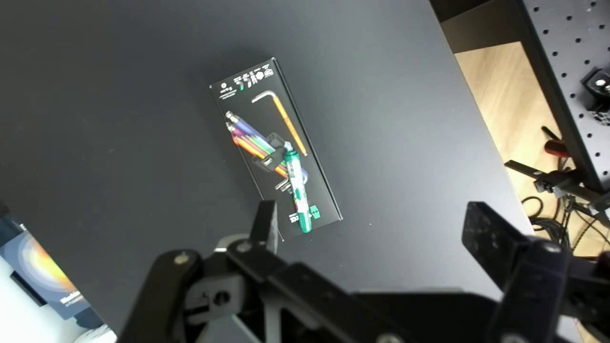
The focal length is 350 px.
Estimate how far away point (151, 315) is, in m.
0.085
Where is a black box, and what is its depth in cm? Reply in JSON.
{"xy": [250, 93], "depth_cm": 46.2}
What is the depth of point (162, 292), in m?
0.093
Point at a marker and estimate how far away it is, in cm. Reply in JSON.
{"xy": [291, 157], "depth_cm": 46.4}
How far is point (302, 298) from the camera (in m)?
0.085
